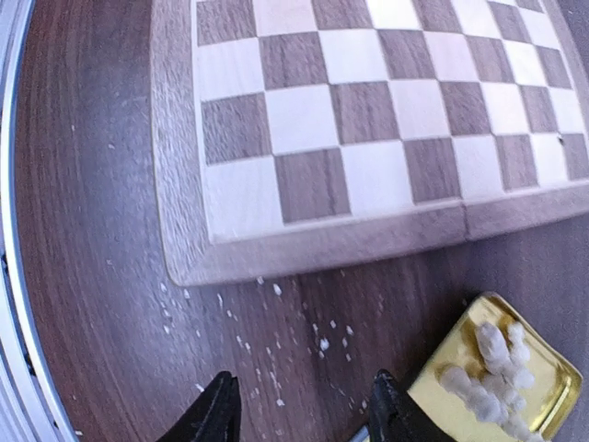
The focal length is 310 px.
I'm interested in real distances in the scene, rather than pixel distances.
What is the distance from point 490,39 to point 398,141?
0.098 metres

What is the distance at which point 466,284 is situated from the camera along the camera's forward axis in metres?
0.165

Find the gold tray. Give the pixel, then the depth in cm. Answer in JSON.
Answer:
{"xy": [543, 387], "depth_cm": 16.8}

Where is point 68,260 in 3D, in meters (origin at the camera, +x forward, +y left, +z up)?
(0.148, 0.136, -0.024)

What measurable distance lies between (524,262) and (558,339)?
8.3cm

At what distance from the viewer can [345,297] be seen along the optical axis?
15.9 cm

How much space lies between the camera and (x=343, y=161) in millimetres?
134

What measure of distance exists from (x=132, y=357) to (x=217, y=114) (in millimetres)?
142

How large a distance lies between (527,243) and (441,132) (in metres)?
0.107

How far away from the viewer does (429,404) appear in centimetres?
15.8

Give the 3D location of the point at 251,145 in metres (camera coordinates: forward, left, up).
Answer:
(0.132, 0.021, 0.032)

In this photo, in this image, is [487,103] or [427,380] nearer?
[487,103]

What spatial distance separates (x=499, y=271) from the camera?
0.547ft

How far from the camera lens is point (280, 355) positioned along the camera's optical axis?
157mm

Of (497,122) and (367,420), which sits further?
(367,420)

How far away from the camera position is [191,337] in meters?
0.154

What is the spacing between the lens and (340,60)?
134 millimetres

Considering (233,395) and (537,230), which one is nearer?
(233,395)
